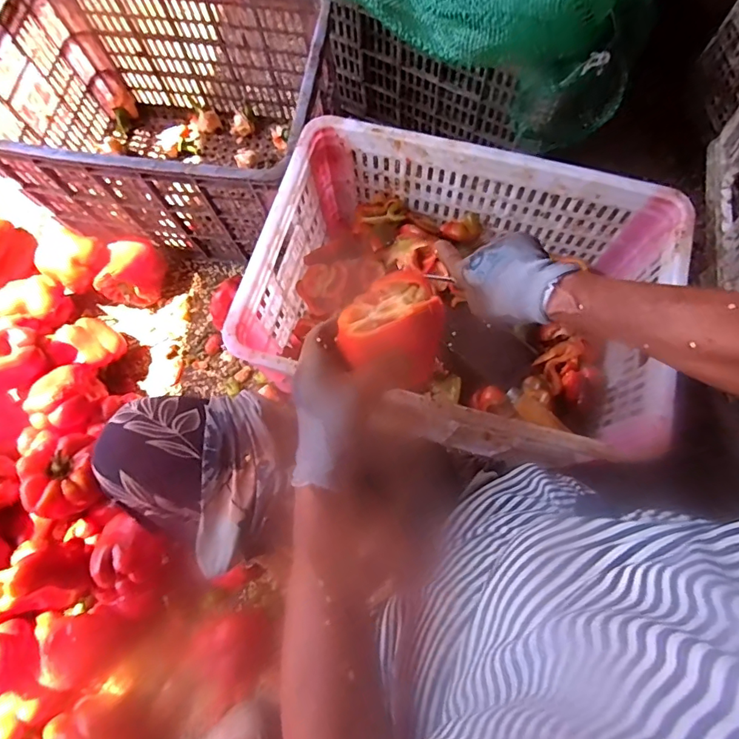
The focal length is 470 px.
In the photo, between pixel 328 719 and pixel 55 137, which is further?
pixel 55 137

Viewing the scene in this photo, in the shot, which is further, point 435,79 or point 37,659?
point 435,79

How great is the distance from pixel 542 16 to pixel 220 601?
93.9cm

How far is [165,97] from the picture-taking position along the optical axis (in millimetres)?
994

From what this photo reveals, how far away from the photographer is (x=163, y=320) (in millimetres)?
906

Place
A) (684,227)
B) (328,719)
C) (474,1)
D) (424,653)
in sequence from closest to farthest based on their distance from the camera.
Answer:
1. (328,719)
2. (424,653)
3. (684,227)
4. (474,1)

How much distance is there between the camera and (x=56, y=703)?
70.3 centimetres

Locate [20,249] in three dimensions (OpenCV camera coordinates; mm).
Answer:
(-657, -229, 905)

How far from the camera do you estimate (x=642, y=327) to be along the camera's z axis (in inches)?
15.03

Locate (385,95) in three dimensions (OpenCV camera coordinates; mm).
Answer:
(33, -537, 904)

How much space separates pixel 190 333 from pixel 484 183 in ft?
1.916

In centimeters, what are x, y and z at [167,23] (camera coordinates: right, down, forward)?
(-35.5, -61.5, 83.2)

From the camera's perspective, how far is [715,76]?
885mm

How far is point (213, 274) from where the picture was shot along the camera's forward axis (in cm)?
91.0

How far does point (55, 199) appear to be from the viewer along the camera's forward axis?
806 mm

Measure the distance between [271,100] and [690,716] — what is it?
106.7 centimetres

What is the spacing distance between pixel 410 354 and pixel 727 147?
59.2cm

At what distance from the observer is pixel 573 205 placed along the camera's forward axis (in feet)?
2.104

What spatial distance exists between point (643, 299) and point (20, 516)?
828 millimetres

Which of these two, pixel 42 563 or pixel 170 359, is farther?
pixel 170 359

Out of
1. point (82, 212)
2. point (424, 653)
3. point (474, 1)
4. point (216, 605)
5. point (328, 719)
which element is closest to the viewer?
point (328, 719)

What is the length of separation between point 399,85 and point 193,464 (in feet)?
2.595

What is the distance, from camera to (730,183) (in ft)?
1.969
